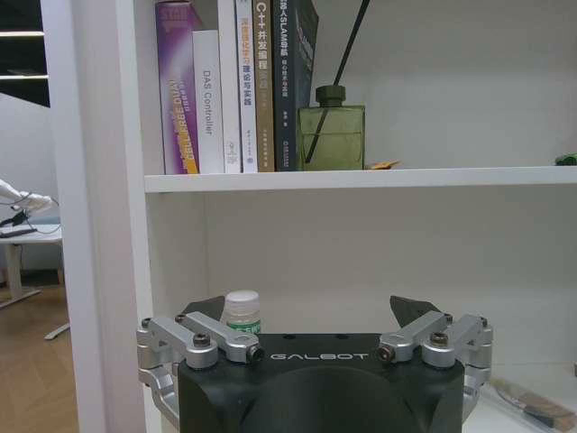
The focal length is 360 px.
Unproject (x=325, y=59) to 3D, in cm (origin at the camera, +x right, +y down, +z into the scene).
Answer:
(5.9, -26.9, 58.9)

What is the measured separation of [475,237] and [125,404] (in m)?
0.720

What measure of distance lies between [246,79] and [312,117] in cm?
10.6

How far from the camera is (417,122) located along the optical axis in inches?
23.49

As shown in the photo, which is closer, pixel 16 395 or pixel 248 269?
pixel 248 269

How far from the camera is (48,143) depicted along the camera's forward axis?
3926mm

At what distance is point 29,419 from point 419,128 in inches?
84.35

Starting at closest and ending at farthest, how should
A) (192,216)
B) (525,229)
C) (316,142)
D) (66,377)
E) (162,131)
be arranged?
1. (162,131)
2. (316,142)
3. (192,216)
4. (525,229)
5. (66,377)

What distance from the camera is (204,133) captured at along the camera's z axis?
42.9 cm

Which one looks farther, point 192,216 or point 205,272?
point 205,272

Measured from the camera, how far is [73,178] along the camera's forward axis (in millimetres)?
624

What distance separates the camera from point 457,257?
0.620m

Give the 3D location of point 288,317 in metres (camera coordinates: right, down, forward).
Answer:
(-0.004, 0.173, 0.640)

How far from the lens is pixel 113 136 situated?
0.624m

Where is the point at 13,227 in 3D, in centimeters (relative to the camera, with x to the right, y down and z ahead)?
(-221.5, 4.8, 281.9)

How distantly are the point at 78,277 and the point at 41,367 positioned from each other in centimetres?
206.0

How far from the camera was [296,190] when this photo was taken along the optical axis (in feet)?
2.026

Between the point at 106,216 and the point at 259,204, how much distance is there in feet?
0.919

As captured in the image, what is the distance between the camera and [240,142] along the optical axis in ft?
1.395

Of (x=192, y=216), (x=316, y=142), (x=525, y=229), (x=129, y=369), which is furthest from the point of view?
(x=129, y=369)

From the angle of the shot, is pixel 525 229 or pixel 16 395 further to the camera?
pixel 16 395

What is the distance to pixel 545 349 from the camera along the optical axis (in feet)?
2.082

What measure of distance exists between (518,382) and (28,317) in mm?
3545
